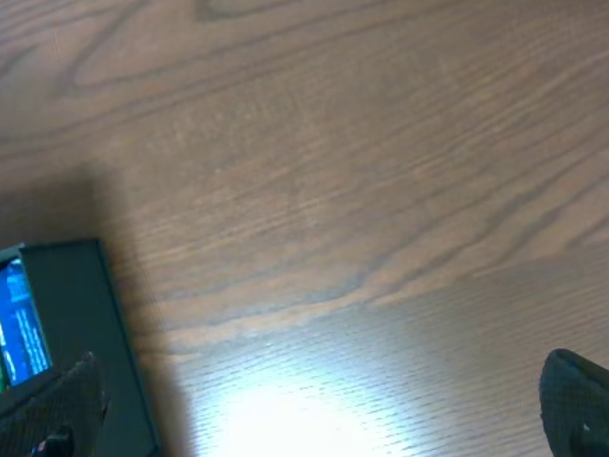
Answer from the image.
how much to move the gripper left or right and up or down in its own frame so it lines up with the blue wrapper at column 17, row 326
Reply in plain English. To line the gripper up with the blue wrapper at column 17, row 326 in its own frame, it should move 20.3 centimeters to the left and 12.0 centimeters down.
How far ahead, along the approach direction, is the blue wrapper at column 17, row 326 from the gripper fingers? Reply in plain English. Counting only the direction the gripper points, the blue wrapper at column 17, row 326 is ahead of the jaw tips by 17.4 centimeters.
